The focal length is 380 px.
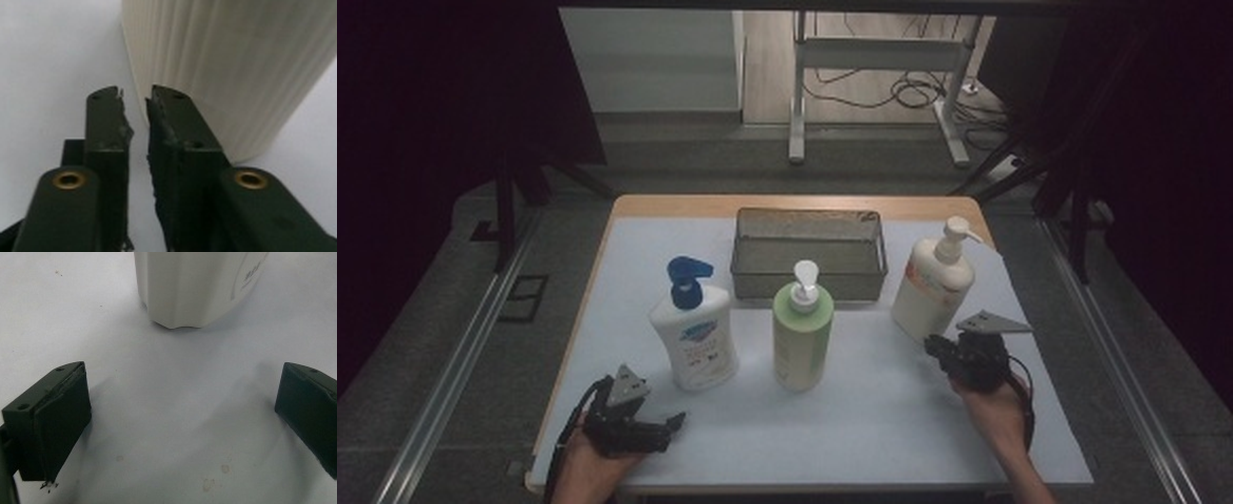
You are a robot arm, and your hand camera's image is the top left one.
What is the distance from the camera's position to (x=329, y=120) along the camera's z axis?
16.5cm

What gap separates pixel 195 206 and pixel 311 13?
4.3 centimetres

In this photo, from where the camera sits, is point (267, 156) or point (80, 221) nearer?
point (80, 221)

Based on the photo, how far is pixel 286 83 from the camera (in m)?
0.093

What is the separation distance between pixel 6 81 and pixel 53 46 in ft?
0.090

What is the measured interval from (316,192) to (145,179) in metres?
0.061

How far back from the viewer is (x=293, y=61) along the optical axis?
8.9 cm

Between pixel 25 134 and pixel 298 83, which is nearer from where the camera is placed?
pixel 298 83

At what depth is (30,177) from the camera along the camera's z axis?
0.458 feet

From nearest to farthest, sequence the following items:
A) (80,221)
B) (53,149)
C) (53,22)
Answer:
1. (80,221)
2. (53,149)
3. (53,22)

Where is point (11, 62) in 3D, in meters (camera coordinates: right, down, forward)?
(-0.070, -0.028, 0.162)

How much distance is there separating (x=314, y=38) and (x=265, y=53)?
0.035 ft

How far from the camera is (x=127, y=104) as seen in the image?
6.23 inches

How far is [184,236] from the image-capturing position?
0.079 meters

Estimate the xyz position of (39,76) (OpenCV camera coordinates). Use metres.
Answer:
(-0.056, -0.021, 0.160)

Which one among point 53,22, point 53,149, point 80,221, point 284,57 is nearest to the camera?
point 80,221

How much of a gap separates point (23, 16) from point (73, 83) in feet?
0.158

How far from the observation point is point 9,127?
148mm

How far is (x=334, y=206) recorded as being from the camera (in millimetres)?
148

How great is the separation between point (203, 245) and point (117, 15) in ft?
0.430

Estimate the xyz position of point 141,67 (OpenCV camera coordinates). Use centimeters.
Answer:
(-1.0, -2.1, 13.5)

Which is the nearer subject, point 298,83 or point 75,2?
point 298,83

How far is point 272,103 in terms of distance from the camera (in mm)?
100
